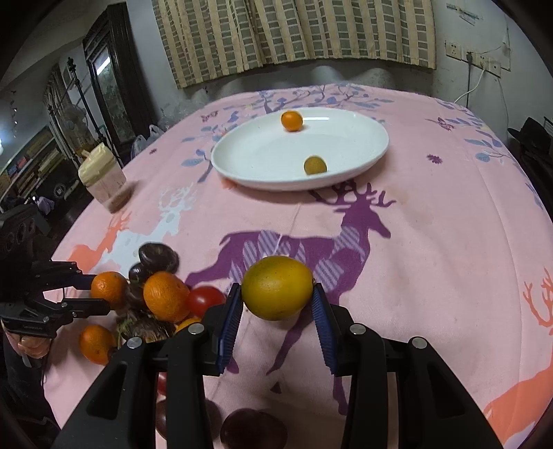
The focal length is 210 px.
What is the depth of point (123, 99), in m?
1.01
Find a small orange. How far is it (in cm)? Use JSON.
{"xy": [291, 120], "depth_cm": 32.8}
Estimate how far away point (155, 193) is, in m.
0.32
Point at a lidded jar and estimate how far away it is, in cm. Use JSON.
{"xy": [104, 183], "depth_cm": 27.7}
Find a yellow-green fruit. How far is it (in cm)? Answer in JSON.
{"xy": [277, 292], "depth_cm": 10.5}
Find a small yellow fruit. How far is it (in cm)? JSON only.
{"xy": [315, 165], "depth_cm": 22.5}
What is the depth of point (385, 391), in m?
0.04
